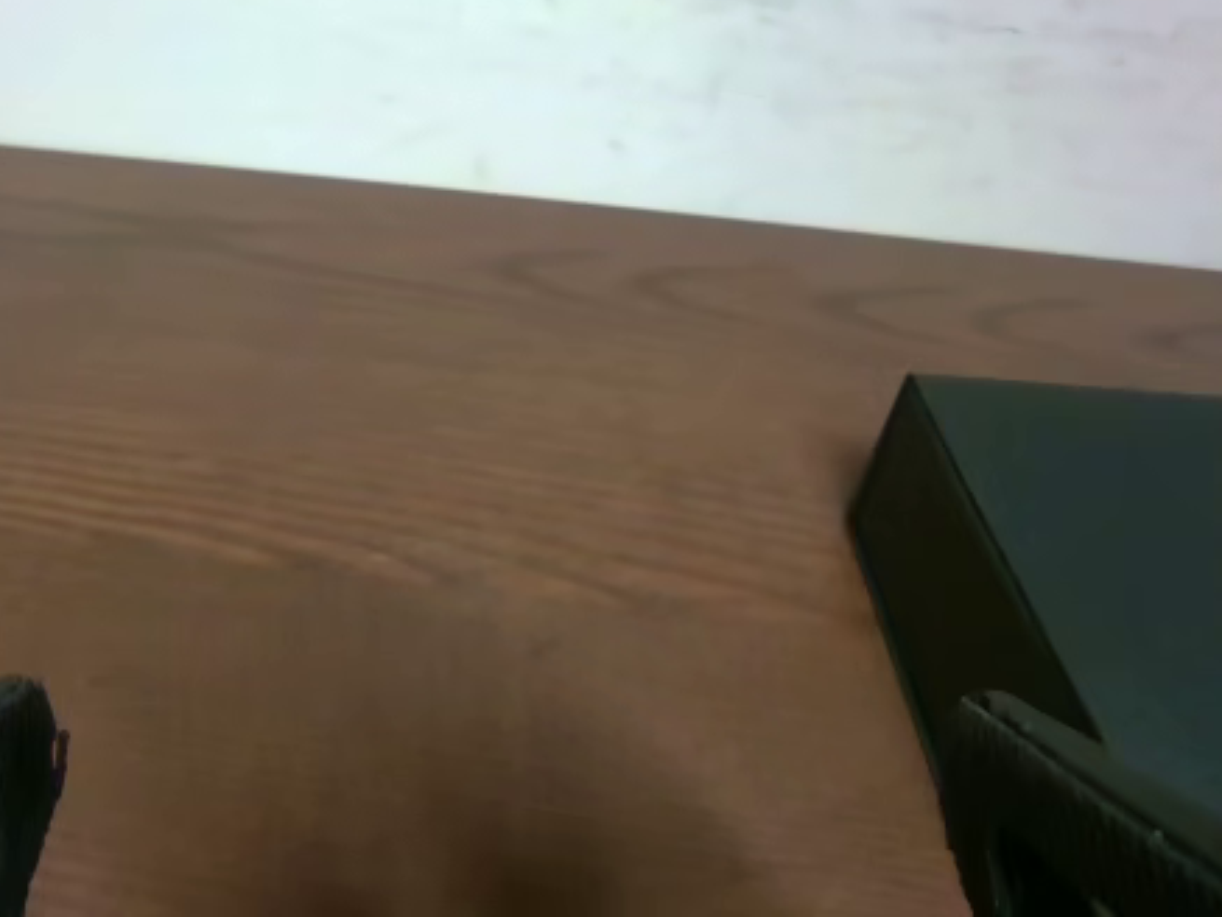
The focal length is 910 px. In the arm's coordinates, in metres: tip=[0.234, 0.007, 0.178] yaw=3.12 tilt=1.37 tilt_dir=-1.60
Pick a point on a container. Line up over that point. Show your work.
Container: pixel (1170, 582)
Where the gripper would land: below the image
Error right in the image ~ 0.203 m
Error up in the image ~ 0.125 m
Image right, in the arm's axes = (cos(yaw), sin(yaw)) = (cos(3.12), sin(3.12)) = (-1.000, 0.022)
Image up, in the arm's axes = (-sin(yaw), cos(yaw)) = (-0.022, -1.000)
Move = error right * image right + error up * image up = 0.203 * (-1.000, 0.022) + 0.125 * (-0.022, -1.000) = (-0.206, -0.121) m
Target = tip + move = (0.234, 0.007) + (-0.206, -0.121) = (0.028, -0.114) m
Length of the move = sqrt((-0.206)**2 + (-0.121)**2) = 0.239 m
Lined up before the move (within 0.02 m)? 0.239 >= 0.02, so no
